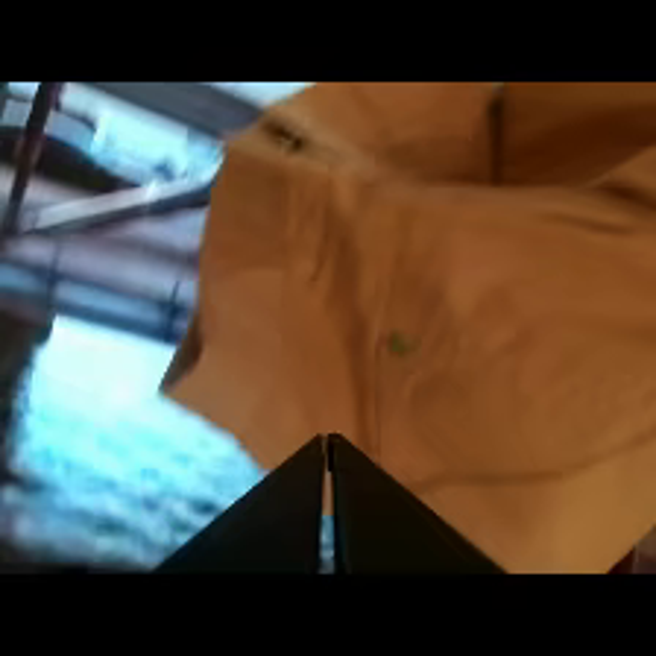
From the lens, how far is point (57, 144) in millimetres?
274

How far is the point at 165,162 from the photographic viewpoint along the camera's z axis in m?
0.292

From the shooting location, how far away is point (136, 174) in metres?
0.287

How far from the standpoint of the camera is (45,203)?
0.276m

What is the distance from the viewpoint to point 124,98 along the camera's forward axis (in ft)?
0.932

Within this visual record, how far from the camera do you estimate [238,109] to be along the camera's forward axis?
12.17 inches

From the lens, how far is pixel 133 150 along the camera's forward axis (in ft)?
0.940

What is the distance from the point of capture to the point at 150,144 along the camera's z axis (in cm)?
29.0
